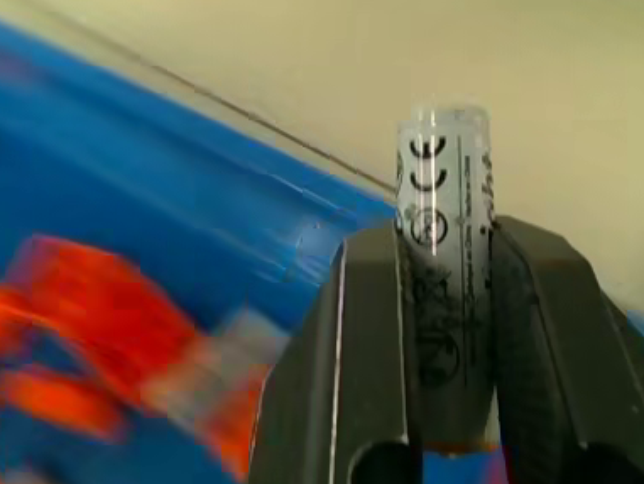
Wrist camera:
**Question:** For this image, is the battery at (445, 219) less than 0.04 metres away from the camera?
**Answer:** No.

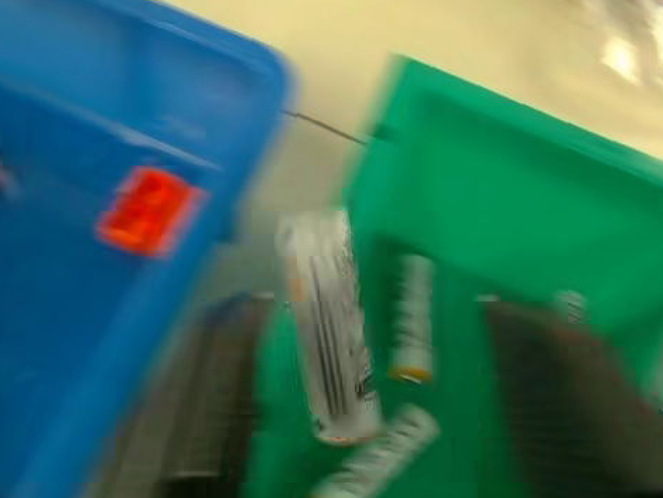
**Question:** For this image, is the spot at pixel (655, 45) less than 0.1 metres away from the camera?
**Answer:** No.

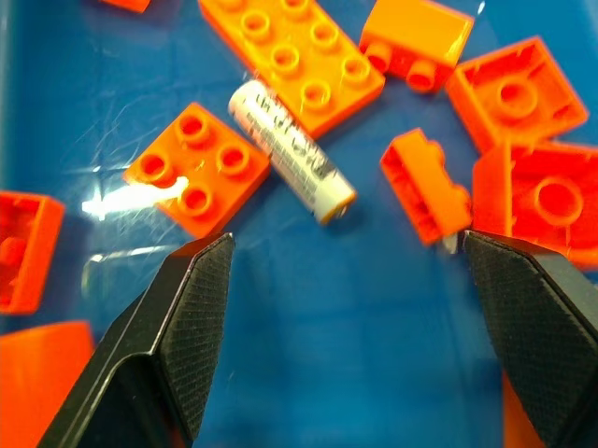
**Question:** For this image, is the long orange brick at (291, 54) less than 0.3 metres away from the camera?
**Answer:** Yes.

